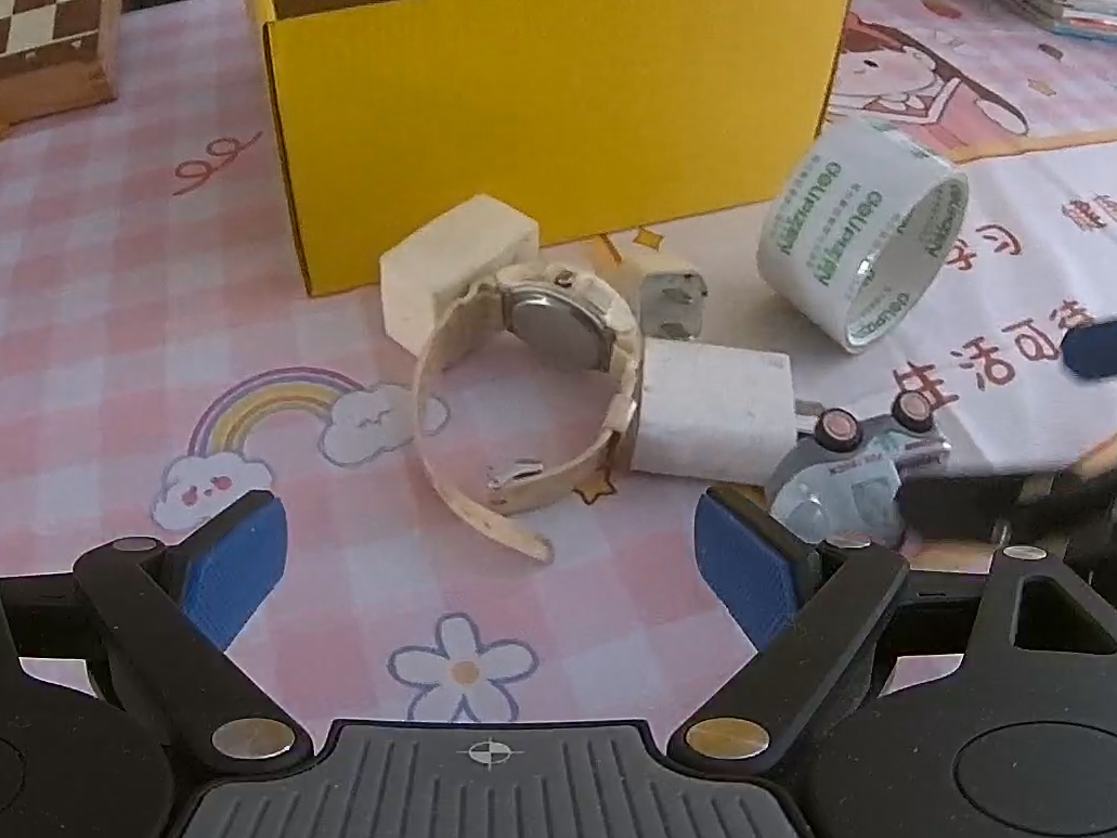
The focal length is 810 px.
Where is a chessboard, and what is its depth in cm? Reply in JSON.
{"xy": [17, 35], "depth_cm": 40.3}
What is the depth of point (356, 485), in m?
0.25
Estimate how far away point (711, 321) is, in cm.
31.0
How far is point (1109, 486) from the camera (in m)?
0.11
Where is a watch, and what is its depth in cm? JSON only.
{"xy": [559, 308], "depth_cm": 25.9}
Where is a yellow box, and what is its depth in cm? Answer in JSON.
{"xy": [638, 59], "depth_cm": 28.8}
